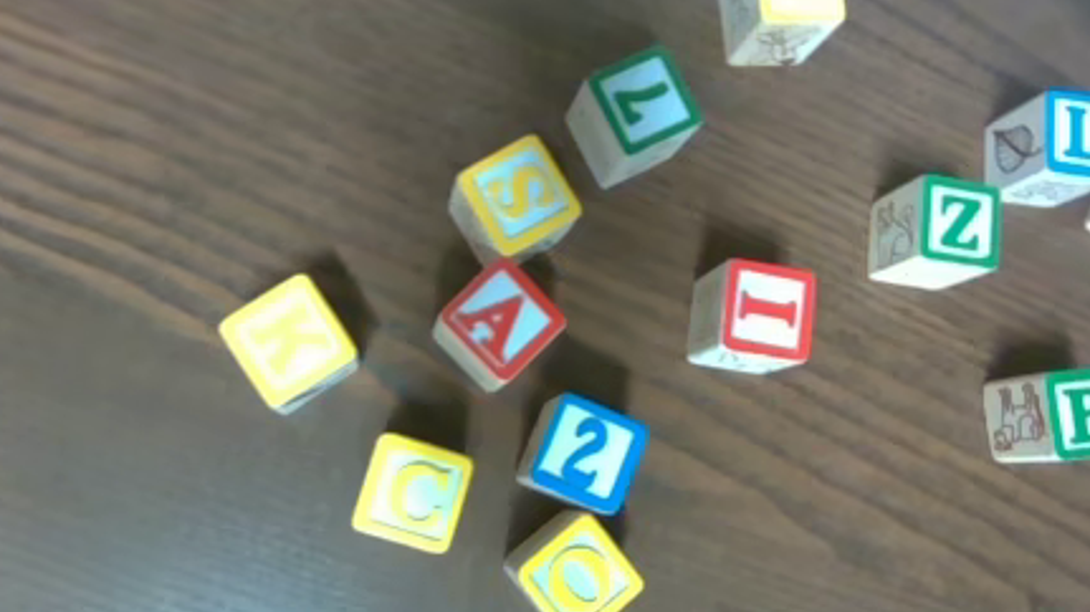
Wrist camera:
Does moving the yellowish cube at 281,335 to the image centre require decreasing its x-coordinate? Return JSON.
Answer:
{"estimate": "no"}
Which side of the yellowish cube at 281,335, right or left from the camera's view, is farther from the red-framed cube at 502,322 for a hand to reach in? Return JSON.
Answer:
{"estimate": "left"}
